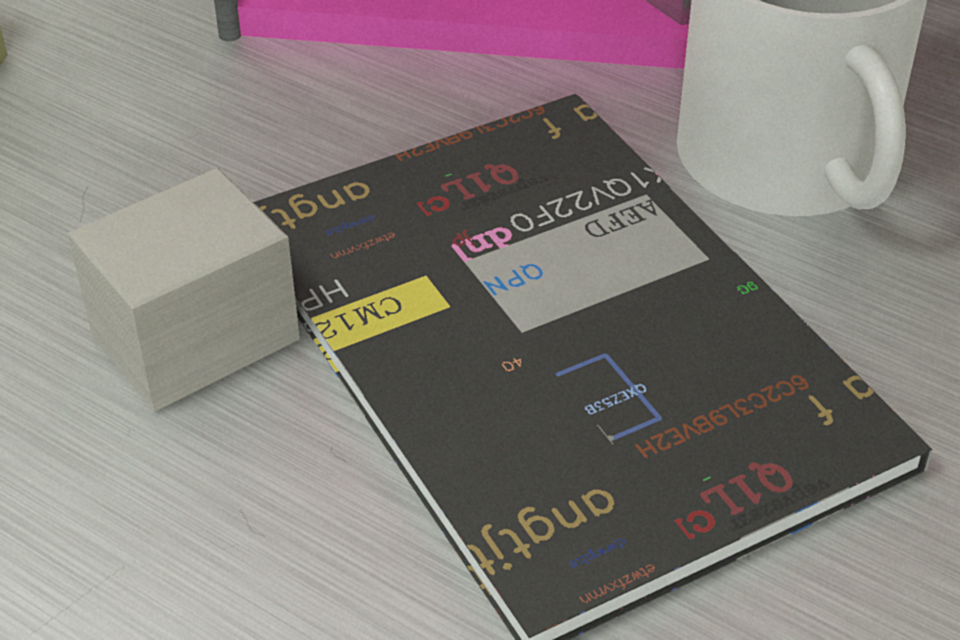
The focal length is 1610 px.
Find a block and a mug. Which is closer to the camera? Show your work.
Block: pixel (186, 287), depth ≈ 51.9 cm
Mug: pixel (797, 101), depth ≈ 58.1 cm
Comparison: 51.9 < 58.1
Closer to the camera: block
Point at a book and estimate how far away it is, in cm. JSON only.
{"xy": [577, 367], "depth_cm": 54.4}
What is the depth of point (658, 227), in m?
0.596
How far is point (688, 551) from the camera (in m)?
0.488
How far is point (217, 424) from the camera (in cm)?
54.1
